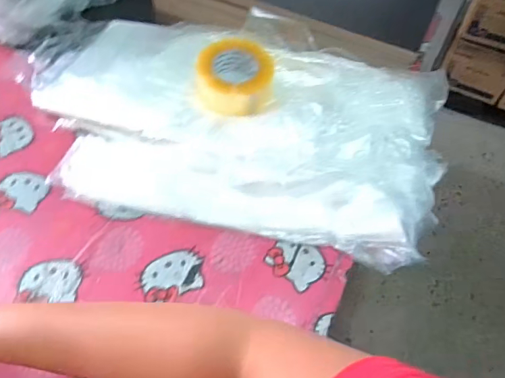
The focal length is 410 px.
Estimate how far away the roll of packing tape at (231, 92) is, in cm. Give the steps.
Endpoints: (195, 76), (274, 76)
Actual span ≈ 13.4 cm
Apparent span = 274 − 195 = 79 px
Depth = focal length × actual span / apparent span = 410 × 13.4 / 79 = 69.5 cm
